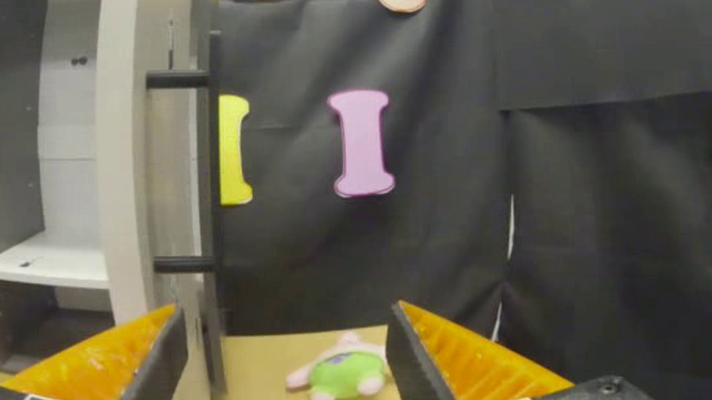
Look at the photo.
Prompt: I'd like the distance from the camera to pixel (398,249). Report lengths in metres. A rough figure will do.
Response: 1.10 metres.

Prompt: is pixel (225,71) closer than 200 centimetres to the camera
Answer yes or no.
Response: Yes.

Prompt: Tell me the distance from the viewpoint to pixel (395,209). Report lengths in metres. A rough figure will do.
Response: 1.08 metres.

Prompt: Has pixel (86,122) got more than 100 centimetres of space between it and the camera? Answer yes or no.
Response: No.

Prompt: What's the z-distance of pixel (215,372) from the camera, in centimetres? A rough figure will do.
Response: 58 centimetres.

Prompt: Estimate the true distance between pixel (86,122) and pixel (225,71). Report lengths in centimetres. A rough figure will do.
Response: 43 centimetres.

